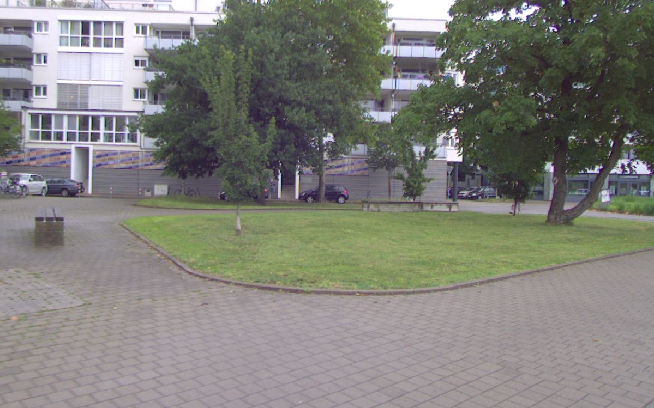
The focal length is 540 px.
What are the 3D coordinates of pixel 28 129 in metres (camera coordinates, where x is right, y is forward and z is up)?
(-25.67, 44.22, 6.17)

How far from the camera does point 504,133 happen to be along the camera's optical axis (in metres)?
20.4

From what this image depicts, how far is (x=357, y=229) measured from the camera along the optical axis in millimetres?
14815

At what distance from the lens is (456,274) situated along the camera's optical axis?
849cm

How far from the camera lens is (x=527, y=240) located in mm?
14354

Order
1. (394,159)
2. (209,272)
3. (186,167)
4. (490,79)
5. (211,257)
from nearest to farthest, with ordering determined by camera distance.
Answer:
1. (209,272)
2. (211,257)
3. (490,79)
4. (186,167)
5. (394,159)

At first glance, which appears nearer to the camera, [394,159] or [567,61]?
[567,61]

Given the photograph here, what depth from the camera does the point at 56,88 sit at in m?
45.7

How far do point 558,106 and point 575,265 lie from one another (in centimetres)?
1298

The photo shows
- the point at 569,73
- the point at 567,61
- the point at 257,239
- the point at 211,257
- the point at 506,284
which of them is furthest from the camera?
the point at 569,73

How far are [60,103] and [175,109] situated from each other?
88.6 ft

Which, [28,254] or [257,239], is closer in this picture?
[28,254]

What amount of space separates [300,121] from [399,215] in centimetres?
739

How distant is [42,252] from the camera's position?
8994mm

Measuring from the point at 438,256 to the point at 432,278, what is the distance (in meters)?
2.33

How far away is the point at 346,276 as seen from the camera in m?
7.67

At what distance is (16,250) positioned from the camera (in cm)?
914

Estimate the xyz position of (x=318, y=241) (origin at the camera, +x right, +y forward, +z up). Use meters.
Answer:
(-0.20, 11.55, -0.77)

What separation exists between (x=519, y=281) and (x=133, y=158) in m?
41.7

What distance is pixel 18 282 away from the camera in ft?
22.1

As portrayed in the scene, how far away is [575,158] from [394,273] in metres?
14.6

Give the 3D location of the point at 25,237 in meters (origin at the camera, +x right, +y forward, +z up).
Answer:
(-6.28, 10.76, -0.68)

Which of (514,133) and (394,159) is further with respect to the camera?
(394,159)
